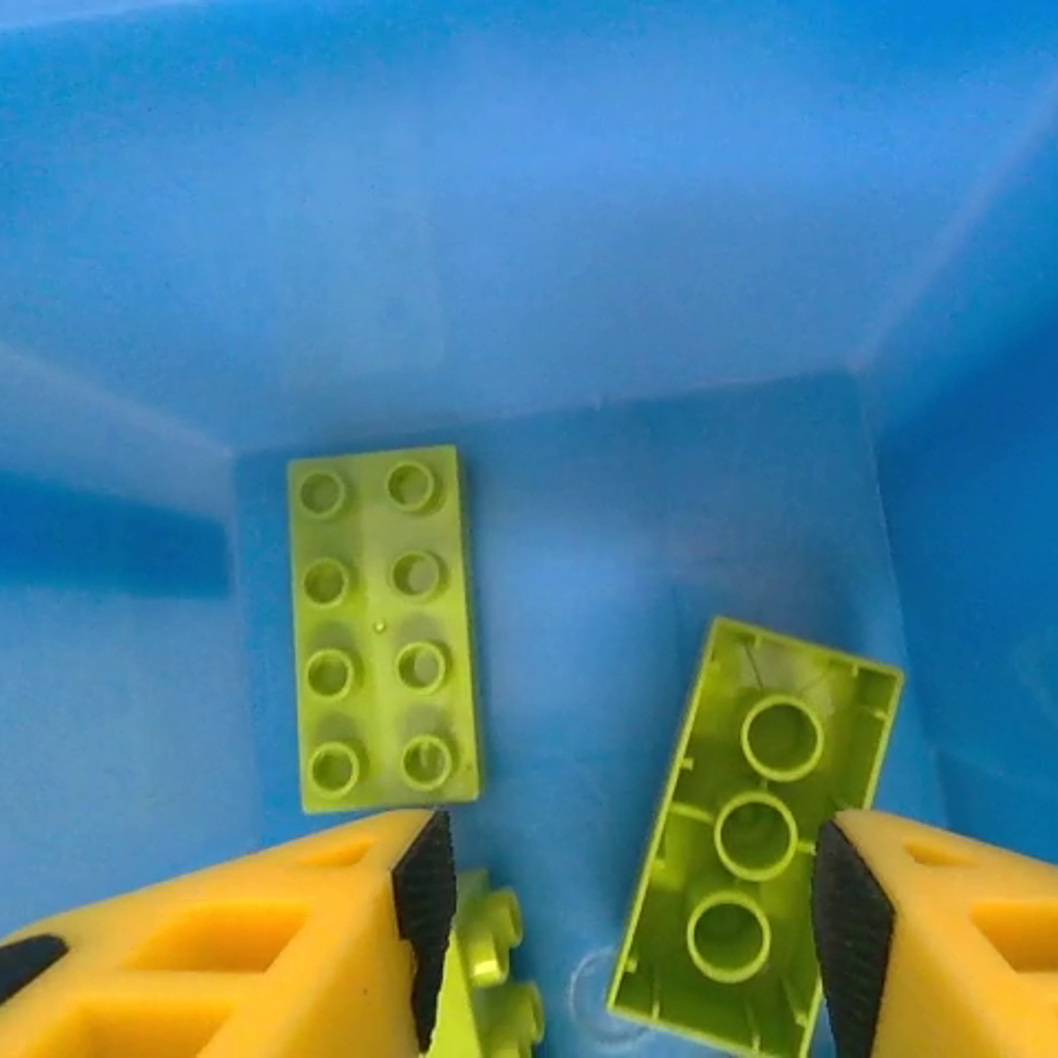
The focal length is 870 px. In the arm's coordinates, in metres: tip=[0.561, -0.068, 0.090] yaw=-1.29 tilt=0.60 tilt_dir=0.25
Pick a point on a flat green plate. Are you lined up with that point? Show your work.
Flat green plate: pixel (380, 629)
Where the gripper would land if it went straight down: (630, 773)
Offset right in the picture ≈ -0.044 m
Offset up in the picture ≈ 0.027 m
Picture right, in the arm's axes = (cos(yaw), sin(yaw)) = (cos(-1.29), sin(-1.29)) = (0.277, -0.961)
Picture up, in the arm's axes = (-sin(yaw), cos(yaw)) = (0.961, 0.277)
Move = offset right × picture right + offset up × picture up = -0.044 × (0.277, -0.961) + 0.027 × (0.961, 0.277) = (0.014, 0.050) m
New position = tip + move = (0.561, -0.068) + (0.014, 0.050) = (0.575, -0.018) m
Distance to move = √(0.014² + 0.050²) = 0.052 m
Lined up (within 0.02 m)? 0.052 ≥ 0.02, so no
